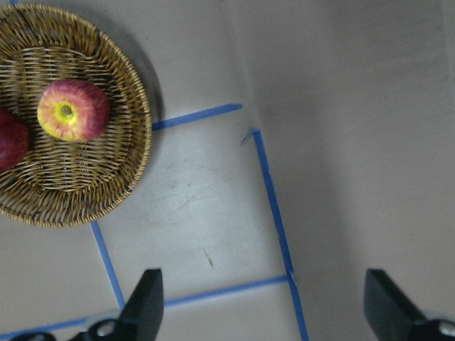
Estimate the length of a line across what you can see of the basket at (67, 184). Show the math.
Actual size ≈ 23.5 cm
Opposite edges: (76, 15), (76, 225)
Apparent size = 225 - 15 = 210 px
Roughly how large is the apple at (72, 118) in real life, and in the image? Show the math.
Actual size ≈ 6.3 cm
Opposite edges: (71, 140), (76, 79)
Apparent size = sqrt((76 - 71)^2 + (140 - 79)^2) = 61 px
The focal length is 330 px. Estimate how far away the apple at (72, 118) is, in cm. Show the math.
Distance = focal length * actual size / apparent size = 330 * 6.3 / 61 = 34.1 cm
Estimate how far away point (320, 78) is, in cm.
38.5
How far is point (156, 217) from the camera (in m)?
0.42
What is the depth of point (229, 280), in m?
0.44
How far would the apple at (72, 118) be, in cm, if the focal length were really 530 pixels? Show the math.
Distance = focal length * actual size / apparent size = 530 * 6.3 / 61 = 54.7 cm
